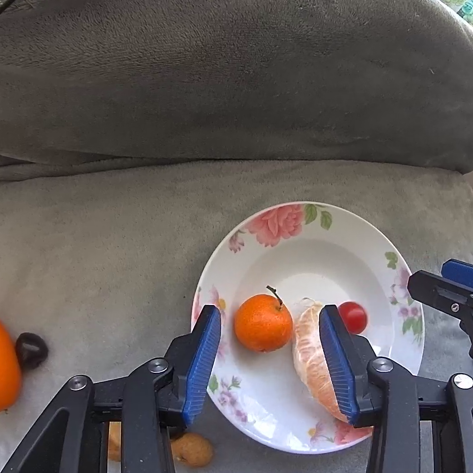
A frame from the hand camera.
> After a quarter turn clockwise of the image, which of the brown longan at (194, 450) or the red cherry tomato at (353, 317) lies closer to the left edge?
The brown longan
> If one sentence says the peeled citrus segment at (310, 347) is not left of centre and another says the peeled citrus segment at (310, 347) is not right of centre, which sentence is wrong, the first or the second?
The second
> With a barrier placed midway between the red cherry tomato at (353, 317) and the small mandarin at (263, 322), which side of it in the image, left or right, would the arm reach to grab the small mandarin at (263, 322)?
Left
